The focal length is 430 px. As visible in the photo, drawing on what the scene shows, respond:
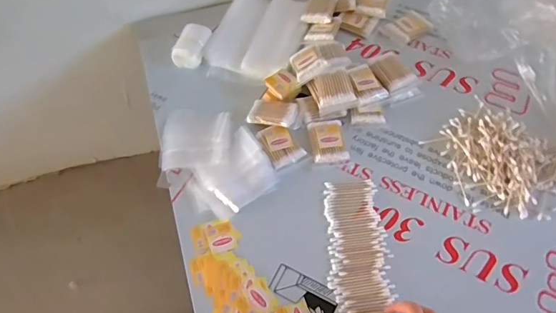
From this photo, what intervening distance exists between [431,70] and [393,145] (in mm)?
188

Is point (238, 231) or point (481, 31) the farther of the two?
point (481, 31)

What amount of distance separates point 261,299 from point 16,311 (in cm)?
83.2

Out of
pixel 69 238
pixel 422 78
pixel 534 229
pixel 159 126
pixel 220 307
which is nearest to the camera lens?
pixel 220 307

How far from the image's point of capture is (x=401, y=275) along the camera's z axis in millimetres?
603

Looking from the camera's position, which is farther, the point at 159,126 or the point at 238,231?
the point at 159,126

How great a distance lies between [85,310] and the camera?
0.972 meters

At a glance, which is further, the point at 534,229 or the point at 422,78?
the point at 422,78

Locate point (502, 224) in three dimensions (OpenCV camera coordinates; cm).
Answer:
(32.1, 9.8, 63.8)

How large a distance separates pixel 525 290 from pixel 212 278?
421 mm

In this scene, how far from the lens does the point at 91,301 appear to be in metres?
0.984

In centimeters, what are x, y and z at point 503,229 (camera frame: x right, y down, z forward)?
(32.0, 10.4, 63.3)

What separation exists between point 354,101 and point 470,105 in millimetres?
196

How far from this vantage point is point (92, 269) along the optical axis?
1.020 m

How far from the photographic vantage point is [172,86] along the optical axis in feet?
2.505

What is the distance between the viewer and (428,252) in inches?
24.27

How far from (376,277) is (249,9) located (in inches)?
21.60

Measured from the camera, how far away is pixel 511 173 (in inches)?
25.82

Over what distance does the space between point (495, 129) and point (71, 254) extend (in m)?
0.968

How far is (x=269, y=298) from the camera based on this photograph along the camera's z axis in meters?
0.577

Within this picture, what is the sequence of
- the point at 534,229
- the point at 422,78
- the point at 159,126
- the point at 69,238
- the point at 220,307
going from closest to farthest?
the point at 220,307, the point at 534,229, the point at 159,126, the point at 422,78, the point at 69,238

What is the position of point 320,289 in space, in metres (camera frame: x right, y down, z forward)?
(0.056, 0.181, 0.584)

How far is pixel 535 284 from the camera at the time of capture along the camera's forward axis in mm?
598
